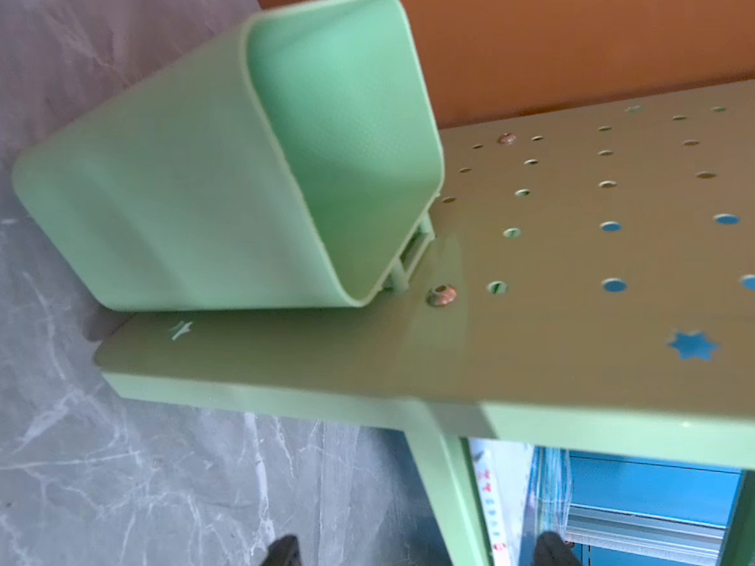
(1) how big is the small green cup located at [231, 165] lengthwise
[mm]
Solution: Approximately 127 mm
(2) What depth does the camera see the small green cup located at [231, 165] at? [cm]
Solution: Approximately 8.9 cm
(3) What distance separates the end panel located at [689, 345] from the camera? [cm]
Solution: Approximately 9.2 cm
